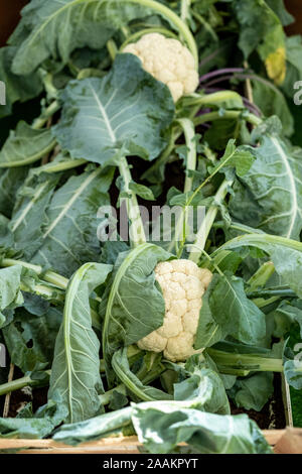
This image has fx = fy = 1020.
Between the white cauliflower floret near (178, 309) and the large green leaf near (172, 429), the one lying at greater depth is the white cauliflower floret.
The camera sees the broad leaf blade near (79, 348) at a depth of 1428 millimetres.
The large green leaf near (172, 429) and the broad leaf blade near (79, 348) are 248 millimetres apart.
